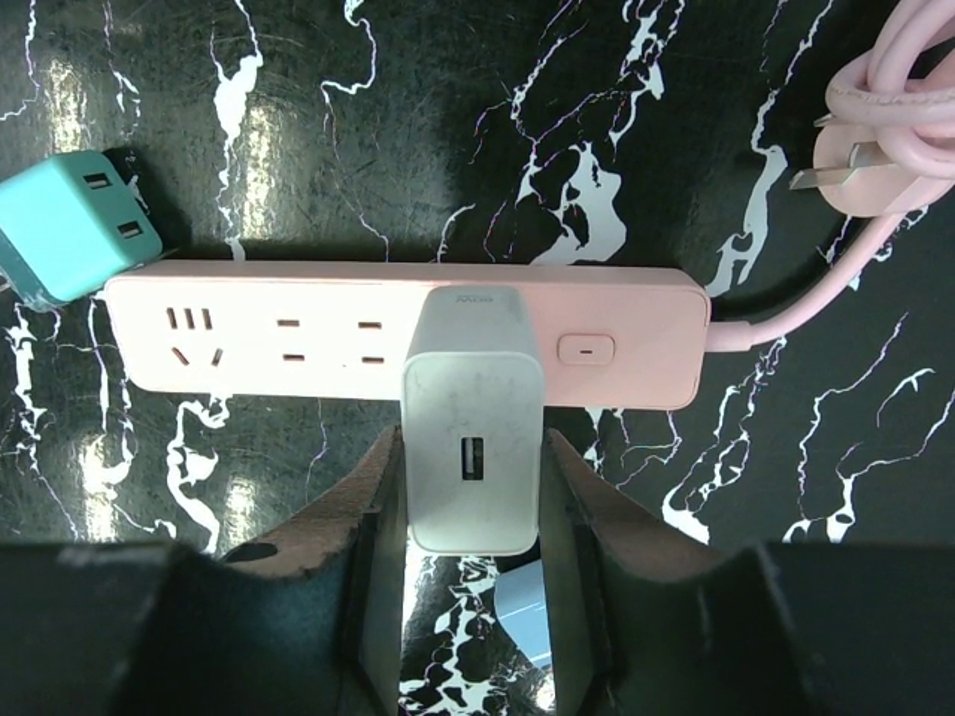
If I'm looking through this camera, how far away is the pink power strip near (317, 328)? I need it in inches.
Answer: 7.7 inches or so.
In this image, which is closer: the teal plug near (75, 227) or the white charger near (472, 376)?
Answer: The white charger is in front.
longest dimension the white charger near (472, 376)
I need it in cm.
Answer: I'd guess 6.9 centimeters.
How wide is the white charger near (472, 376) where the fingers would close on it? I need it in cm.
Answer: The white charger near (472, 376): about 3.1 centimeters.
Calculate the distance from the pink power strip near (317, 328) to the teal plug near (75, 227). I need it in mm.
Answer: Straight line: 85 millimeters.
